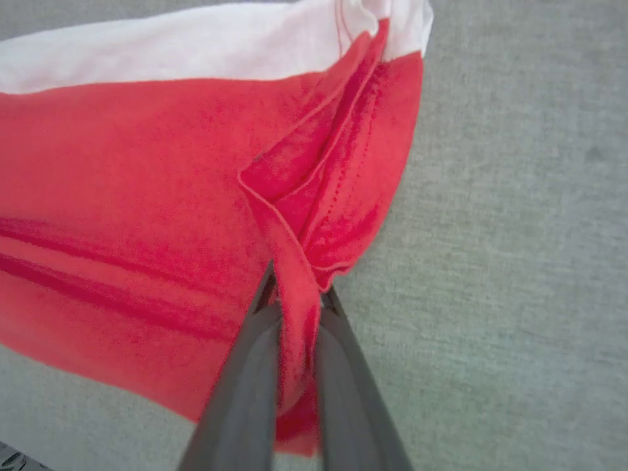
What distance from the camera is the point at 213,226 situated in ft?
0.363

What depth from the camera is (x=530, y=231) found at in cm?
10.4

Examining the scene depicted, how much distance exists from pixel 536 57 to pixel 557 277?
69 mm

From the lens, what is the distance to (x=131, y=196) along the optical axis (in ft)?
0.376

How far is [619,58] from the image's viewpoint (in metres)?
0.103

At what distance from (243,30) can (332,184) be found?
0.064m

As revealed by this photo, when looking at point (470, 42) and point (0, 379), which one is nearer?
point (470, 42)

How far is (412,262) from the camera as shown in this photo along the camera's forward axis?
109 millimetres

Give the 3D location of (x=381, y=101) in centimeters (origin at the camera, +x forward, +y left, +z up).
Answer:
(10.2, -2.1, 4.1)

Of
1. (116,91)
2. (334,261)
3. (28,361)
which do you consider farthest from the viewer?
(28,361)

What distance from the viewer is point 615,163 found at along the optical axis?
0.101 metres

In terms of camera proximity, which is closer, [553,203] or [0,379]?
[553,203]

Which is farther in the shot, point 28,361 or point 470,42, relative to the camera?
point 28,361

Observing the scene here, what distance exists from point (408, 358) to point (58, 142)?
0.511 ft

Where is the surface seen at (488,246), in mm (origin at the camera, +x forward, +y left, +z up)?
(106, -54, -3)

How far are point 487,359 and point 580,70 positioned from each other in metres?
0.094

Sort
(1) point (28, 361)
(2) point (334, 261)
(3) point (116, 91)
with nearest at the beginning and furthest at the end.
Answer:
(2) point (334, 261) → (3) point (116, 91) → (1) point (28, 361)

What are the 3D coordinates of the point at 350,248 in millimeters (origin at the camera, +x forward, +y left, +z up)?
(100, -11, -4)

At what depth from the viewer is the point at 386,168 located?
0.102 metres

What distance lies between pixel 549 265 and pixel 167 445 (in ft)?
0.506

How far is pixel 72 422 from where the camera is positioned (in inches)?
5.41

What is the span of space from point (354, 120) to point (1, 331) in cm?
18.0

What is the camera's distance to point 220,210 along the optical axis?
0.362 feet
